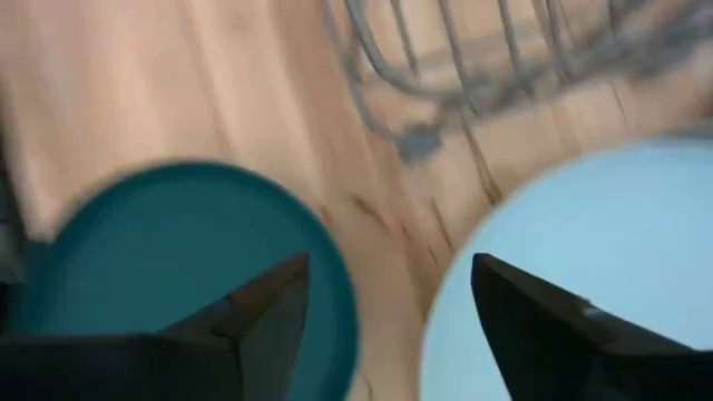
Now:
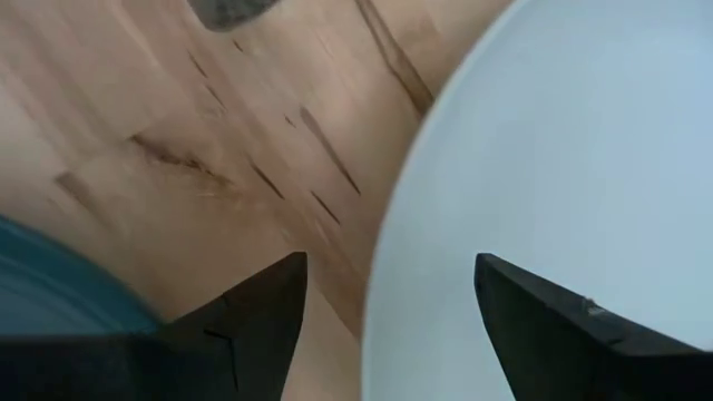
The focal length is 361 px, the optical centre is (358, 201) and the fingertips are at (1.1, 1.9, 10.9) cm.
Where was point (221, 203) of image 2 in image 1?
[381, 237]
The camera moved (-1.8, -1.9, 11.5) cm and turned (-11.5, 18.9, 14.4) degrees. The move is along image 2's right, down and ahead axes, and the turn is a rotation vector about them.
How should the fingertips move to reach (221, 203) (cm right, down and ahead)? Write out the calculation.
In image 1: (381, 237)
Lens distortion: small
Without the rotation = (381, 237) rotated by (11.5, -18.9, -14.4) degrees = (260, 173)
Disparity in x = 260 - 221 = 39 px
Pixels from centre = 260 - 358 = -98 px
Depth = (focal length · move right - pixels from centre · move ahead) / disparity = (361 · (-1.8) - (-98) · 11.5) / 39 = (-649.8 - (-1127)) / 39 = 477.2 / 39 = 12.2 cm
Right of the camera = (x - centre x) · depth / focal length = (221 - 358) · 12.2 / 361 = -4.6 cm
Down from the camera = (y - centre y) · depth / focal length = (203 - 201) · 12.2 / 361 = 0.1 cm
From the fingertips = (right, down, depth) - fingertips = (-4.6, 0.1, 12.2) - (1.1, 1.9, 10.9) = (-5.7, -1.8, 1.3) cm
Between the fingers? no
